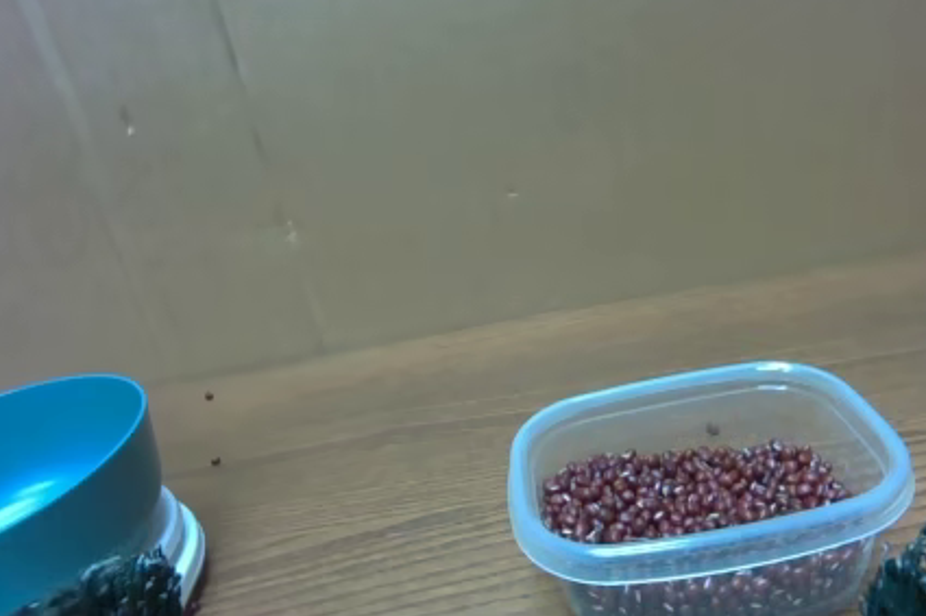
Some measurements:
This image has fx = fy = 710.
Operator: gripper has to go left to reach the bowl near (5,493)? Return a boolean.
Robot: True
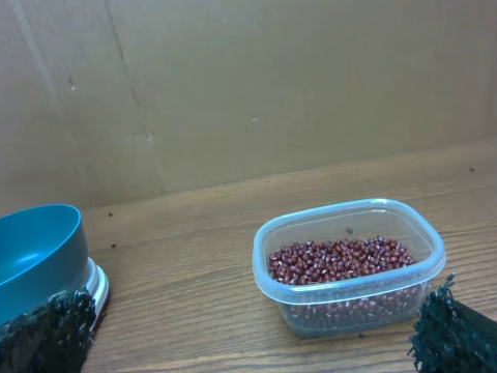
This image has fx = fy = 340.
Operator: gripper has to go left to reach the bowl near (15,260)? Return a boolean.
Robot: True
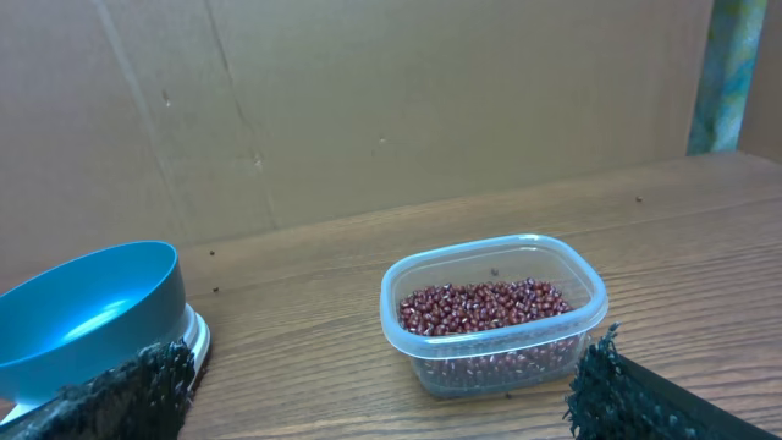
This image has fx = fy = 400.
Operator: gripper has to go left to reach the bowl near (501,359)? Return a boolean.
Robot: False
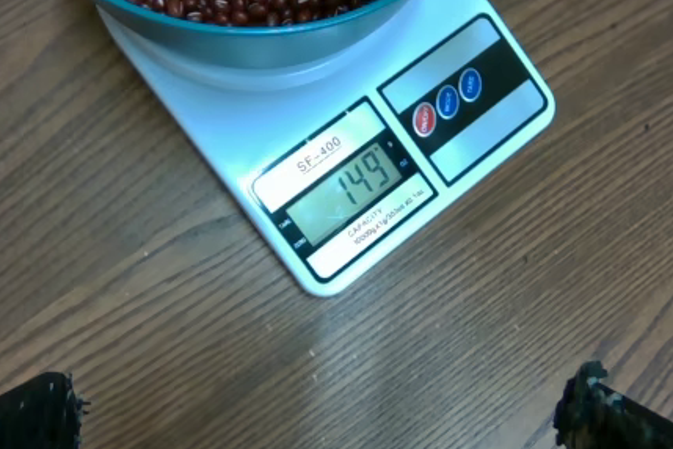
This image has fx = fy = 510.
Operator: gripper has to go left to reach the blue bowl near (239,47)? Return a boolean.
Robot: True
